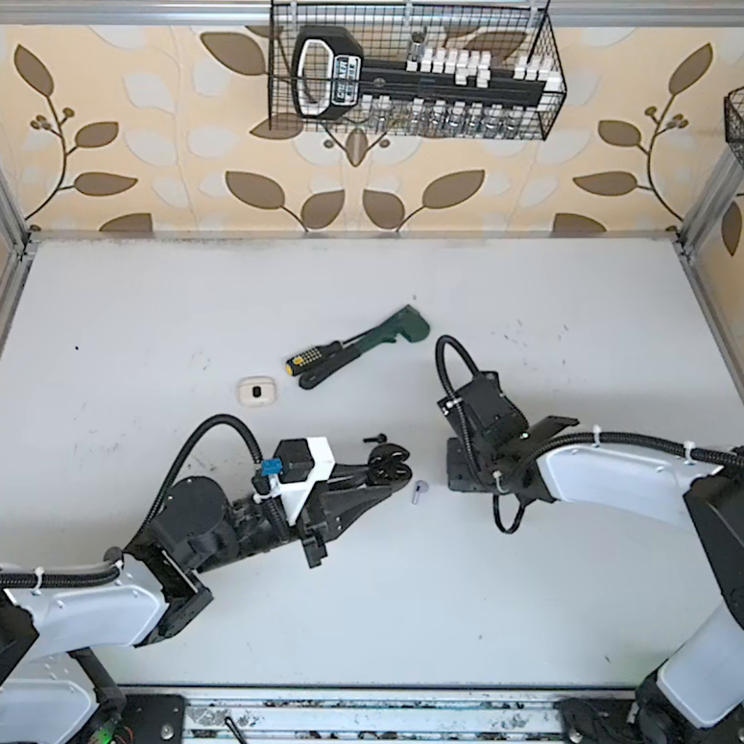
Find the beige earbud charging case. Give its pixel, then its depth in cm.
(252, 392), 100.4 cm
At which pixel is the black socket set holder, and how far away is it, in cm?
(332, 76), 84.9 cm
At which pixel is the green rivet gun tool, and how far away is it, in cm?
(313, 365), 104.1 cm
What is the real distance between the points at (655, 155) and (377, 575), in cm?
78.4
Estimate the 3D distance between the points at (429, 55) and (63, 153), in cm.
62.3
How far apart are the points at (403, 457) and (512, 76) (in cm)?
46.8
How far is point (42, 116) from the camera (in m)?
1.083
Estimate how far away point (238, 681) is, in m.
0.794
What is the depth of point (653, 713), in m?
0.662
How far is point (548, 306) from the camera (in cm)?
111.7
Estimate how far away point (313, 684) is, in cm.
79.2
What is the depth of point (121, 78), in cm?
102.8
